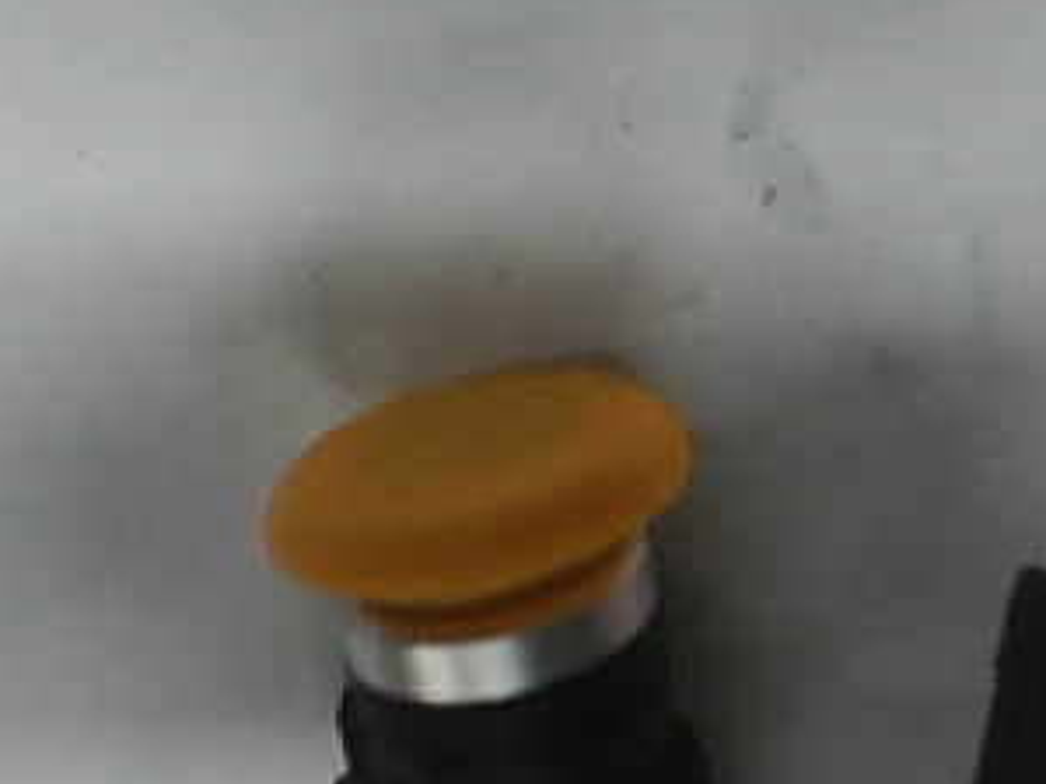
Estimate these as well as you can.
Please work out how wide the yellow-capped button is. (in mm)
38 mm

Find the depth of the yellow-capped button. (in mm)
143 mm

